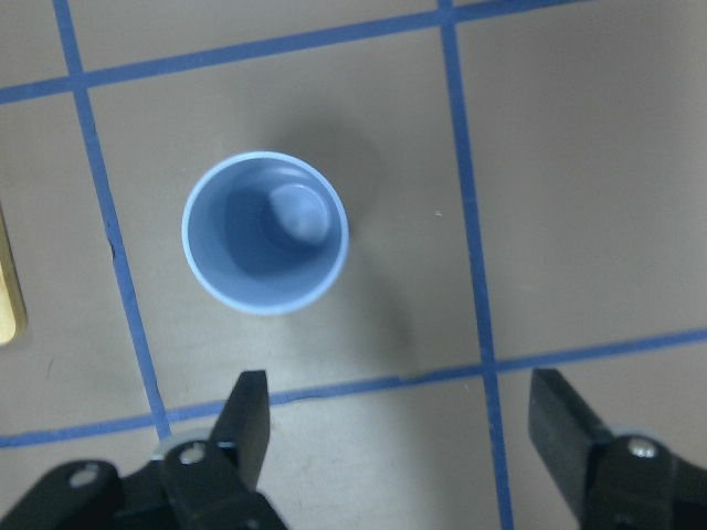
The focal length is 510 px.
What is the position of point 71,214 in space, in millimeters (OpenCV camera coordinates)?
(-187, -34, 335)

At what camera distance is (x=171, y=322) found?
0.34 metres

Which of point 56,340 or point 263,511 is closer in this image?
point 263,511

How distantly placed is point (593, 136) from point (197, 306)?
0.28m

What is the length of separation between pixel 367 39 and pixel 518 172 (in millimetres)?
129

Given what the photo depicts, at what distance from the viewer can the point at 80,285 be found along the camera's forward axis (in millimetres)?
341

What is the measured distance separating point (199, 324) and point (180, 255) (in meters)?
0.05

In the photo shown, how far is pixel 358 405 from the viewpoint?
1.157 feet

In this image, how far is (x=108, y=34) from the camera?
32.5 centimetres

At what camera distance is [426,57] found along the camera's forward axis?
32.6 centimetres

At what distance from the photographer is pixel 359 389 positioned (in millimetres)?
350

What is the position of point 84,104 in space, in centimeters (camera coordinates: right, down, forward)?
(-17.6, -10.5, 33.0)

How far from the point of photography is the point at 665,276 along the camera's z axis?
0.34 meters

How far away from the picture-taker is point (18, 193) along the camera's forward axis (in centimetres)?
33.2

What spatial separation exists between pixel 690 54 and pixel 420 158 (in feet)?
0.61

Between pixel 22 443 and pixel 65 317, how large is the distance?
0.10 meters

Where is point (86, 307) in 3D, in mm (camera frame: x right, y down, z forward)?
(-181, 27, 343)

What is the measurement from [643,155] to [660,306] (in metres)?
0.10

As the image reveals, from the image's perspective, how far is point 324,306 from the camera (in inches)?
13.53

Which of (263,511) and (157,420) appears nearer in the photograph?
(263,511)

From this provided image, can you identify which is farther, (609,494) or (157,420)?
(157,420)
